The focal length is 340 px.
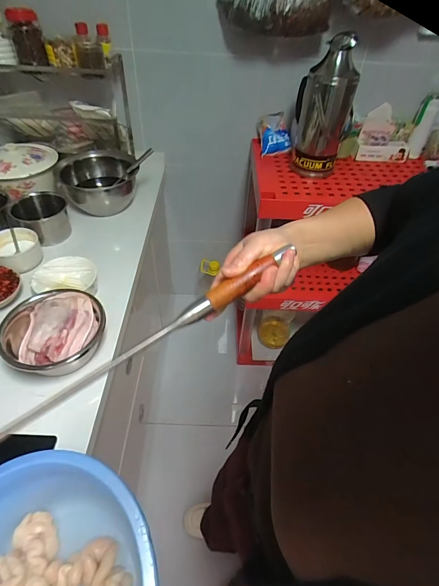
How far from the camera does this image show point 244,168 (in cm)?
151.8

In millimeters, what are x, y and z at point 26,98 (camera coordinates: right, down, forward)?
(-621, -624, 1084)

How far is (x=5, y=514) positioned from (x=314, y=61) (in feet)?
4.571

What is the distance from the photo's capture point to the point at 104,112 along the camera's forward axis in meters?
1.056

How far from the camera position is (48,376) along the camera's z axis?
0.736m

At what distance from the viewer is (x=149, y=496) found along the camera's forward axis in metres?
1.294

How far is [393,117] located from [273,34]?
543mm

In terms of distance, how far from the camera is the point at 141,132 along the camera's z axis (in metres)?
1.228

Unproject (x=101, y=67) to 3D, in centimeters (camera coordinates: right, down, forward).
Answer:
(-35.2, -66.9, 100.1)

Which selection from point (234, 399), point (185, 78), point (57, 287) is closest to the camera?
point (57, 287)

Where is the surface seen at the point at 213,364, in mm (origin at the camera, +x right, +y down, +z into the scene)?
(-26, 328, 1553)

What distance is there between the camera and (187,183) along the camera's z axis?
4.815 feet

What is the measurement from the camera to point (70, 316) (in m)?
0.733

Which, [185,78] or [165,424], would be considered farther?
[165,424]

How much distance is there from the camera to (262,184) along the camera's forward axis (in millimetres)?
1084

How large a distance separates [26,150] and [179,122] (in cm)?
51.4

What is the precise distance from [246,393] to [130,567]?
4.047ft

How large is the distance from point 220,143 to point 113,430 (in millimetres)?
1210

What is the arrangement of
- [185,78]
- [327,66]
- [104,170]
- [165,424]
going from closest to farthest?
[327,66] < [185,78] < [104,170] < [165,424]

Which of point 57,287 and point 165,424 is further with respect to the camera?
point 165,424

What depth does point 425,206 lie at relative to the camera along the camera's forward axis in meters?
0.454

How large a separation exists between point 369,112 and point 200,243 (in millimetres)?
921

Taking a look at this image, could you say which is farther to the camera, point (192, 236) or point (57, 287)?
point (192, 236)
